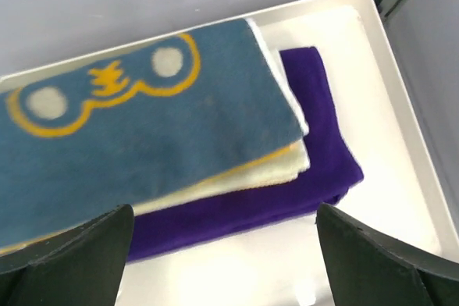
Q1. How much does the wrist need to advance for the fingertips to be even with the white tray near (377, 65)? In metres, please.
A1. 0.196 metres

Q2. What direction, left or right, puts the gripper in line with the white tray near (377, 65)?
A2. right

